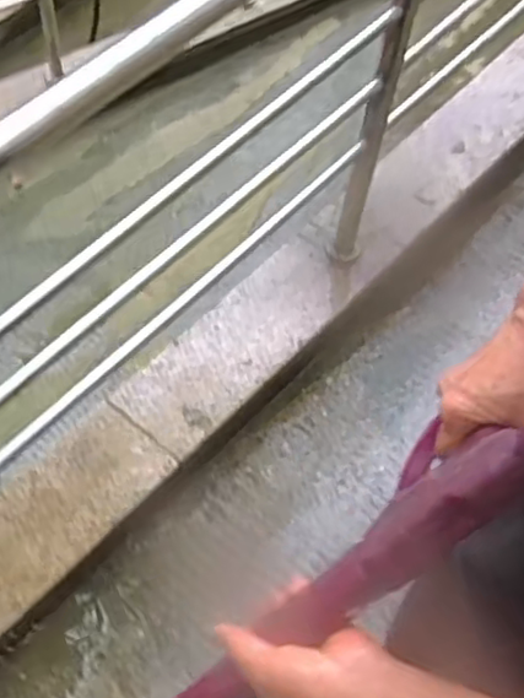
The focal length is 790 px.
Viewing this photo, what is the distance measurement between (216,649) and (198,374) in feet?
1.487

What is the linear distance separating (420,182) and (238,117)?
52.72 inches

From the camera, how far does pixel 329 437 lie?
4.600 feet

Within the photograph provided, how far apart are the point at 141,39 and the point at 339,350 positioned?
88.1cm

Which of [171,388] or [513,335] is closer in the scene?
[513,335]

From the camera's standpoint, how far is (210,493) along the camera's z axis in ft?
4.363

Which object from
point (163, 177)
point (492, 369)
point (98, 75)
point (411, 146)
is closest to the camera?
point (492, 369)

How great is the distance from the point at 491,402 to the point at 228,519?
86.6 cm

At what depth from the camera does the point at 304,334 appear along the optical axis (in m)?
1.397

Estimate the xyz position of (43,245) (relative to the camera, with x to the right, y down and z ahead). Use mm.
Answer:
(-600, -275, 2203)

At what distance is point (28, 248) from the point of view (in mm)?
2186

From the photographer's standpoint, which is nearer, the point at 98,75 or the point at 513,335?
the point at 513,335

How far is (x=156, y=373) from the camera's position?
1.328 meters

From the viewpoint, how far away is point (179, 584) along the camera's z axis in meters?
1.221

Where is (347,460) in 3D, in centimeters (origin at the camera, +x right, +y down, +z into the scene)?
(15.1, 19.8, 137.0)

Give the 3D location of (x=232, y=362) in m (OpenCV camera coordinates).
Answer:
(-0.051, 0.027, 1.349)

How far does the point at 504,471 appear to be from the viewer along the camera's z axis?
1.499 feet

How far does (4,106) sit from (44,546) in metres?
1.622

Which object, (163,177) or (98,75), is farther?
(163,177)

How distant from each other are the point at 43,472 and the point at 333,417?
1.720ft

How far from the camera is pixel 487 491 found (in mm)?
458

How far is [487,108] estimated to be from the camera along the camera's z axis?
1.745 meters

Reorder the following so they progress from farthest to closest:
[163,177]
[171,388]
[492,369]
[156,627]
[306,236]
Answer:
[163,177]
[306,236]
[171,388]
[156,627]
[492,369]
